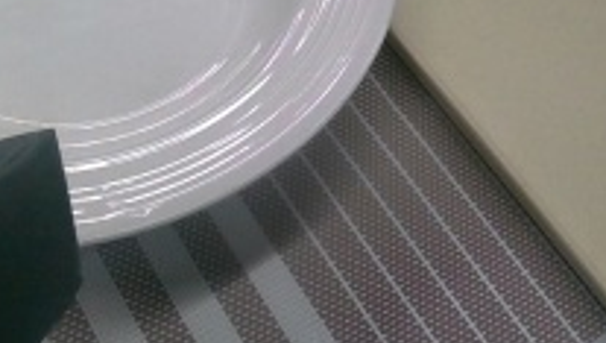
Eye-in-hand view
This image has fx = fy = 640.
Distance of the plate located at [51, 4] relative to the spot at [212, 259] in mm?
Roughly 108 millimetres.
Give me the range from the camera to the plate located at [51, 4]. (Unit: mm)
Roughly 228 millimetres.
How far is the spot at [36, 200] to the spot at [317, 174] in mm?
Roughly 134 millimetres.
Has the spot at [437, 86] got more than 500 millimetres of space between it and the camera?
No.
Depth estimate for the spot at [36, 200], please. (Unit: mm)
Roughly 80 millimetres.
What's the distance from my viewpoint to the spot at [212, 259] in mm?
Roughly 193 millimetres.
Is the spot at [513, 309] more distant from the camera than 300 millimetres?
No.
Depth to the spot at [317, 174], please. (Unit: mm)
Roughly 209 millimetres.
